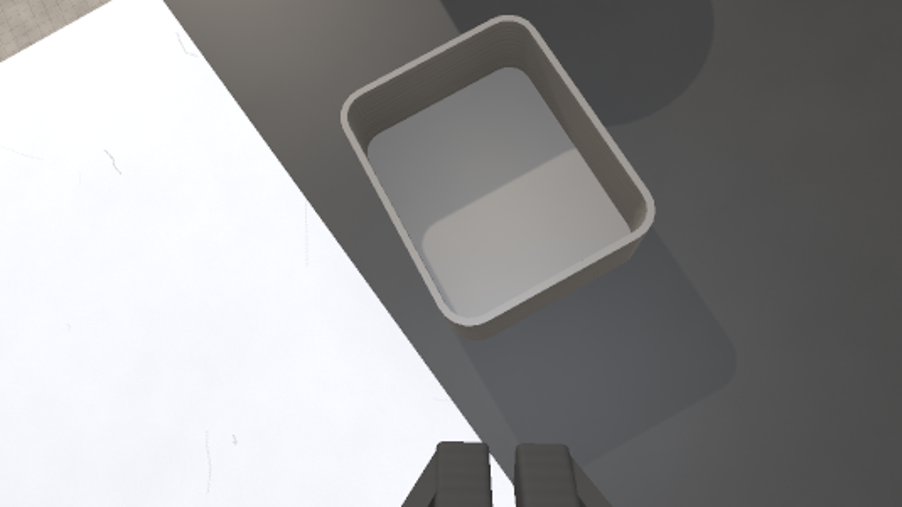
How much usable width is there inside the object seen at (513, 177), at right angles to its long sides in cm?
7
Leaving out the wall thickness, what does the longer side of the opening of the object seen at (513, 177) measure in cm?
9
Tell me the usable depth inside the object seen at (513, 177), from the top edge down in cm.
3
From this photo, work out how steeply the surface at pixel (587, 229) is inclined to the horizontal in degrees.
0
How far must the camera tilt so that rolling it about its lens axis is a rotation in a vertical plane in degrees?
75
